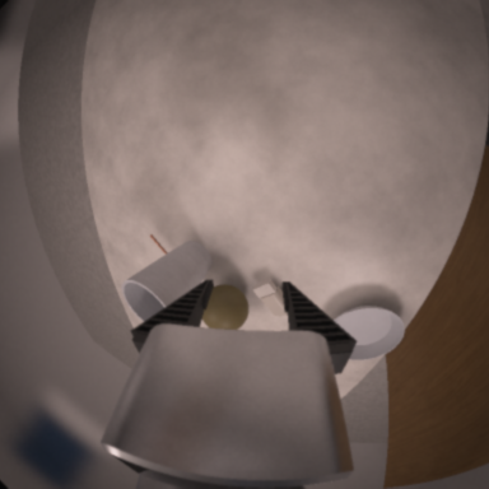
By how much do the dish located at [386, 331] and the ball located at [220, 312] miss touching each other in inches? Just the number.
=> 4
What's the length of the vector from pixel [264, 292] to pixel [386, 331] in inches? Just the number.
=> 7
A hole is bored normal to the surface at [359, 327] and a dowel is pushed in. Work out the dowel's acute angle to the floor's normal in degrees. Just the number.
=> 0
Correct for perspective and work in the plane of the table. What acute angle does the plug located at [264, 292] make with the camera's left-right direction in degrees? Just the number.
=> 52
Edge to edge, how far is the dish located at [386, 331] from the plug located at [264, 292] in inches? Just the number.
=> 2
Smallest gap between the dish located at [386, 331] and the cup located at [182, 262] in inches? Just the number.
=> 6
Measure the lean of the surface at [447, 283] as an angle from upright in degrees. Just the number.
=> 0
